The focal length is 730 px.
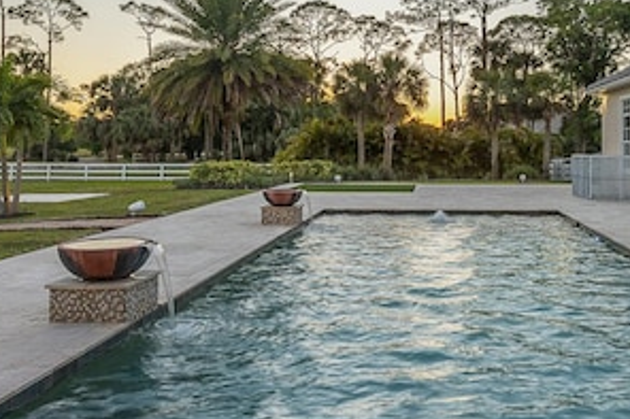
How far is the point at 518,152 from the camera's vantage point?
109 ft

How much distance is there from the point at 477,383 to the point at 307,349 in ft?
5.03

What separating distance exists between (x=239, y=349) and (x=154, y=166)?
2372 cm

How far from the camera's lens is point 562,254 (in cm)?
982

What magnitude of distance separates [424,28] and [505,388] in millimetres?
36496

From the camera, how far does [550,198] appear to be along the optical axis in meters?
16.9

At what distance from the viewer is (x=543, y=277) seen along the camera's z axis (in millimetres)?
8381

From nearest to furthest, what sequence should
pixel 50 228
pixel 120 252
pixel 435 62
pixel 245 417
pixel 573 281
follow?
pixel 245 417 < pixel 120 252 < pixel 573 281 < pixel 50 228 < pixel 435 62

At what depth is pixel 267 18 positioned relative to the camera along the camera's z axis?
32158 mm

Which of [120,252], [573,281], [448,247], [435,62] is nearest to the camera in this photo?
[120,252]

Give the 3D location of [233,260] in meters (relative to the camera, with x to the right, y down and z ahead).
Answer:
(-0.95, 0.60, 9.32)

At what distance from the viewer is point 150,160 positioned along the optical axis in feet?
154

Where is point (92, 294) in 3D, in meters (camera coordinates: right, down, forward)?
(-1.73, 0.65, 6.34)

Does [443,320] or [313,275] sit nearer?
[443,320]

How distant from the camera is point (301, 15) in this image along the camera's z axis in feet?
140

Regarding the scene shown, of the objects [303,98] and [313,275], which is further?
[303,98]

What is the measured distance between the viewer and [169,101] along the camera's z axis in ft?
105

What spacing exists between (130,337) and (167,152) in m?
41.0

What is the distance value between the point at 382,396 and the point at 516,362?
1.19 meters

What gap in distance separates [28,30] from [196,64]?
63.9 feet

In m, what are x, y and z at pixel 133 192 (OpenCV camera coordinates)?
(-5.12, -0.57, 22.39)

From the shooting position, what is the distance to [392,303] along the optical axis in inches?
294

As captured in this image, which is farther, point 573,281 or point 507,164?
point 507,164
